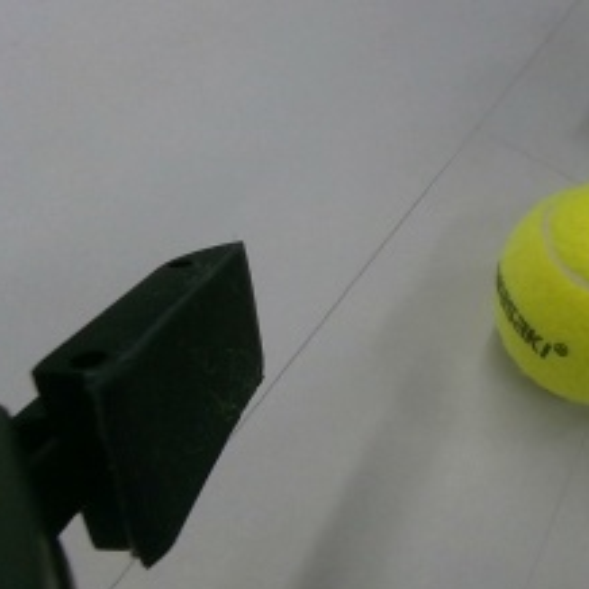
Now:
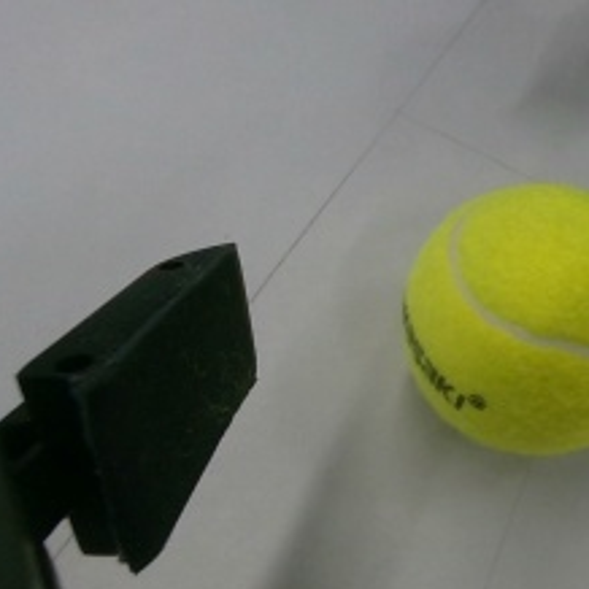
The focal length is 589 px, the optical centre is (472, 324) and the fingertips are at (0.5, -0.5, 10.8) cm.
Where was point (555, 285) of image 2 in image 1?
out of view
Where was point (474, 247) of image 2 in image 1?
[563, 225]
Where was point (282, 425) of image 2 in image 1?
[383, 377]
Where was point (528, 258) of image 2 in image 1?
out of view
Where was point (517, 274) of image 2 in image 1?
out of view
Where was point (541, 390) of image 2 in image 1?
out of view
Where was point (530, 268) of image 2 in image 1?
out of view
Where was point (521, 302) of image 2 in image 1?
out of view
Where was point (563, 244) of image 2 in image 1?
out of view
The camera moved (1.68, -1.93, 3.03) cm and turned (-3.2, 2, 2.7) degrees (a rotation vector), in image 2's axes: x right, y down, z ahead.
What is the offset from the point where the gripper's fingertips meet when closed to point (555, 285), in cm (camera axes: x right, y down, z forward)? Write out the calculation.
Same point in image 1: out of view, so can't triangulate
Depth: about 11.6 cm
Right of the camera = (x - centre x) * depth / focal length = (555 - 472) * 11.6 / 589 = 1.6 cm
Down from the camera = (y - centre y) * depth / focal length = (285 - 324) * 11.6 / 589 = -0.8 cm
From the fingertips = (right, down, depth) - fingertips = (1.6, -0.8, 11.6) - (0.5, -0.5, 10.8) = (1.1, -0.3, 0.8) cm
Between the fingers? maybe
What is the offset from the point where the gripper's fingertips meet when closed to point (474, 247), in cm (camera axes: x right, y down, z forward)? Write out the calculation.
Same point in image 1: (563, 225)
Lens distortion: small
Without the rotation = (563, 225) rotated by (3.2, -2, -2.7) degrees = (537, 188)
Parallax in x = 537 - 474 = 63 px
Pixels from centre = 537 - 472 = 65 px
Depth = (focal length * move right - pixels from centre * move ahead) / parallax = (589 * 1.68 - 65 * 3.03) / 63 = (989.52 - 196.95) / 63 = 792.57 / 63 = 12.6 cm
Right of the camera = (x - centre x) * depth / focal length = (474 - 472) * 12.6 / 589 = 0.0 cm
Down from the camera = (y - centre y) * depth / focal length = (247 - 324) * 12.6 / 589 = -1.6 cm
From the fingertips = (right, down, depth) - fingertips = (0.0, -1.6, 12.6) - (0.5, -0.5, 10.8) = (-0.5, -1.1, 1.8) cm
Between the fingers? no
